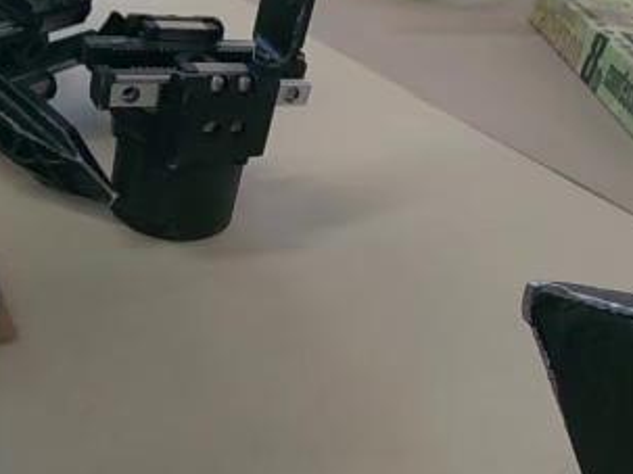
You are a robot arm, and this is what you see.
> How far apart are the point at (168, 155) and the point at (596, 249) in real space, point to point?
roughly 18.8 cm
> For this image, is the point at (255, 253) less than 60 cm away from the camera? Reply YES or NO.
YES
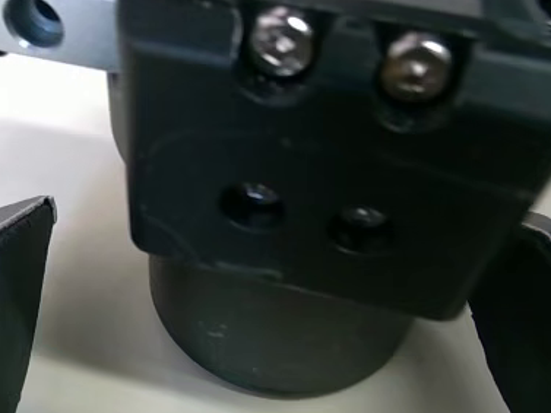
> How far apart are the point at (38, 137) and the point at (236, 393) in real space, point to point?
roughly 7.5 cm
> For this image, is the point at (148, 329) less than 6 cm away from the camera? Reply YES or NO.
NO
